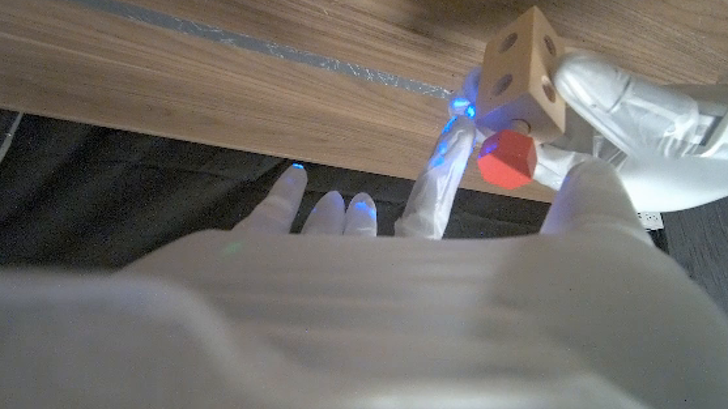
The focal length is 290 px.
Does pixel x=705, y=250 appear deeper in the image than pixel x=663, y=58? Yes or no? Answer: Yes
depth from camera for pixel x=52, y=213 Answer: ~0.445 meters
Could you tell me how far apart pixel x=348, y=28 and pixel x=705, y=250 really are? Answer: ~2.011 meters
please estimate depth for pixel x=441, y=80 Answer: ~0.347 meters
